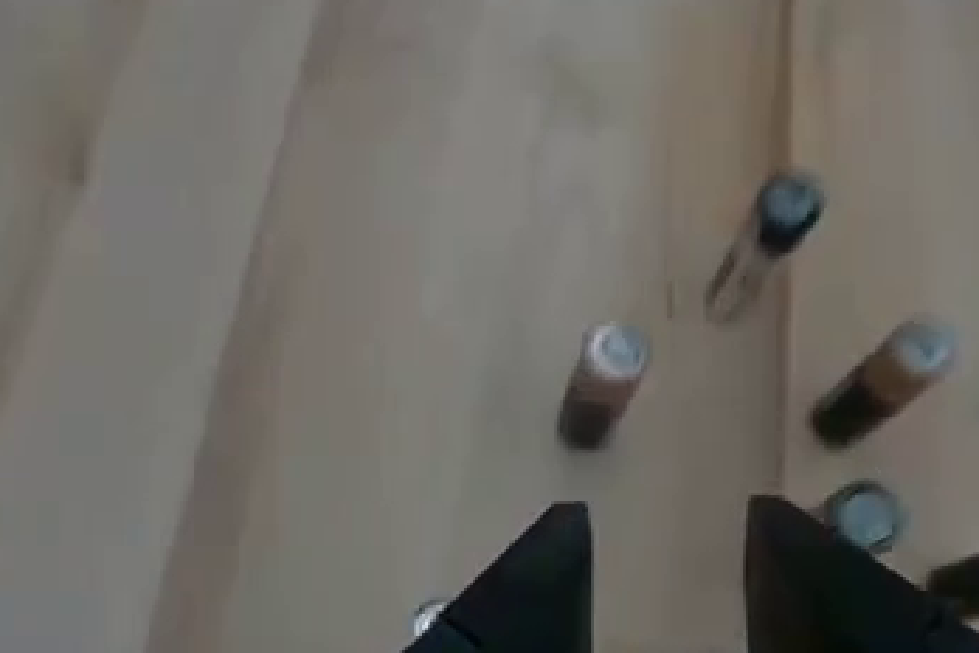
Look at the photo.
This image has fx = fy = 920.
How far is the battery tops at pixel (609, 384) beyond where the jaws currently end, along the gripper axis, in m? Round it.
0.07 metres
